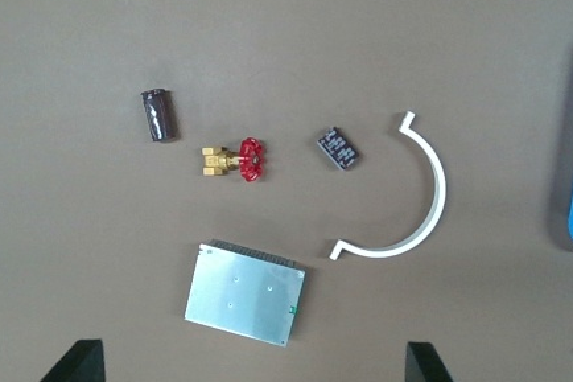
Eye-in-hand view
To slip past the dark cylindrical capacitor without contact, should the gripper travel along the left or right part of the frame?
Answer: Right
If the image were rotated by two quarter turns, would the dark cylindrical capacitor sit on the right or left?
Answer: Right
